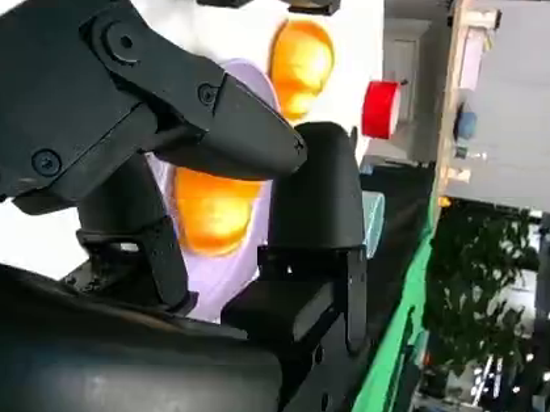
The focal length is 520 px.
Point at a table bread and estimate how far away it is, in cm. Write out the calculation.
Location: (302, 54)
Opposite edges: (269, 69), (331, 73)
Size in the image = sqrt((331 - 269)^2 + (73 - 69)^2) = 62 px
Actual size ≈ 6.0 cm
Distance = focal length * actual size / size in the image = 520 * 6.0 / 62 = 50.3 cm
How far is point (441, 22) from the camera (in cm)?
235.9
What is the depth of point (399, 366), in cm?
130.3
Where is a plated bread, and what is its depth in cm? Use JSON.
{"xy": [214, 205], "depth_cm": 35.2}
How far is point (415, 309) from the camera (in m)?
1.338
